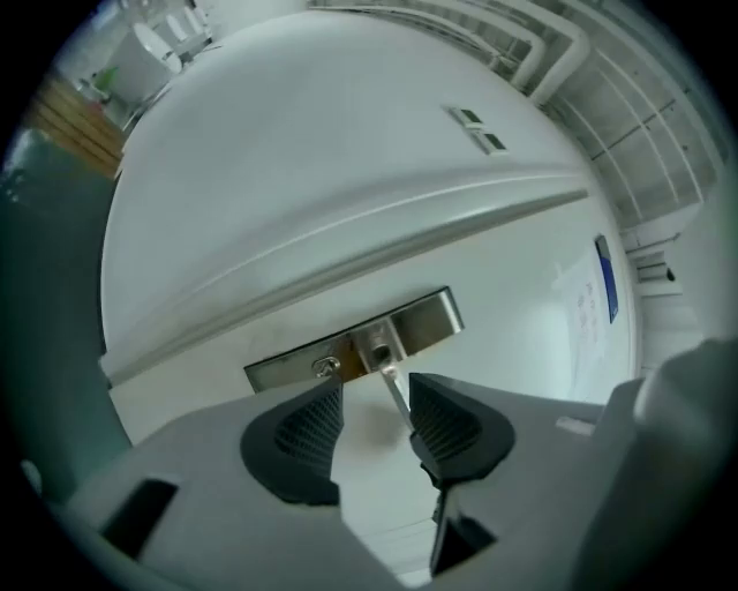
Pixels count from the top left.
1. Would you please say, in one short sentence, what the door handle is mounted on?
The door handle is mounted on a shiny metal plate.
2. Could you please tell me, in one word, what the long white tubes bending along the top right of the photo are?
Pipes
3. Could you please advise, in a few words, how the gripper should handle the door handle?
Grip firmly, then turn gently.
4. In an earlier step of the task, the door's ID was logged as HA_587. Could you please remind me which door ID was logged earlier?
The door ID logged earlier was HA_587.
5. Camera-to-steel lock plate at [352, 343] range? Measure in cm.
22.3 cm
